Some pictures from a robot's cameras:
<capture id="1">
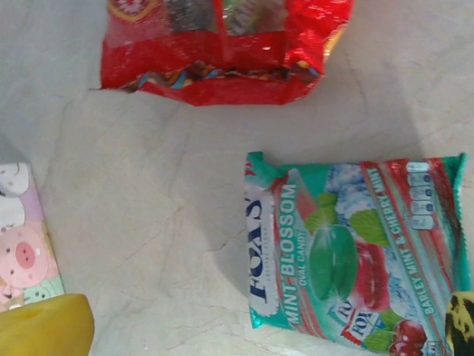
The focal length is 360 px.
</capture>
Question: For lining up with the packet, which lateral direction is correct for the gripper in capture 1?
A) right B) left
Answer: A

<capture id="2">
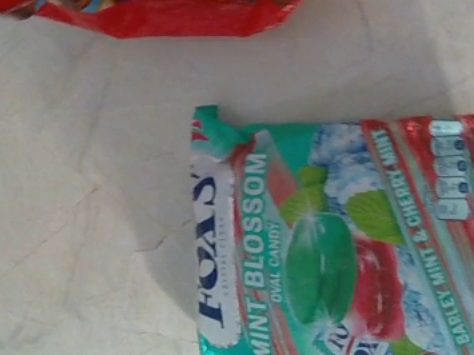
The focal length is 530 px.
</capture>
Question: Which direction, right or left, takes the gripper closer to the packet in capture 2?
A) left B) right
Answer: B

